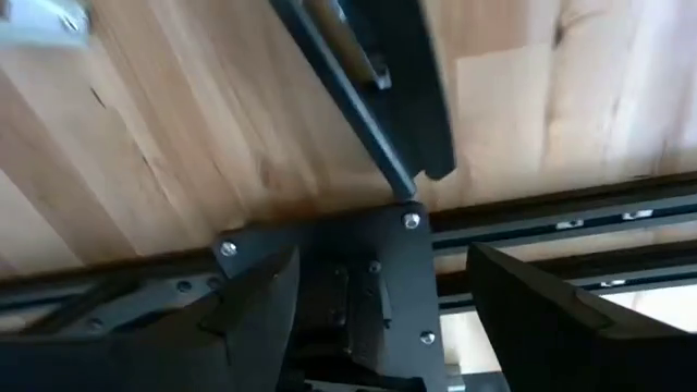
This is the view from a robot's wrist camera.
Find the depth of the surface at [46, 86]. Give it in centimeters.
18.0 cm
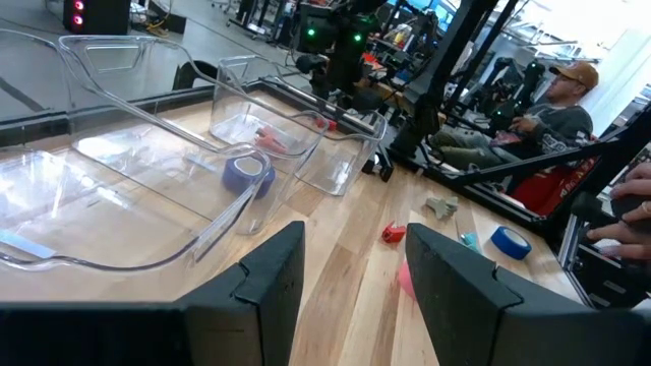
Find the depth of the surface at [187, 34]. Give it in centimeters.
426.0 cm
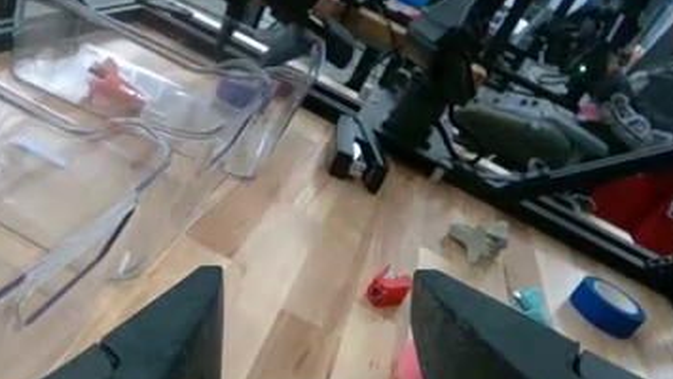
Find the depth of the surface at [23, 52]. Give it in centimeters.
53.3 cm
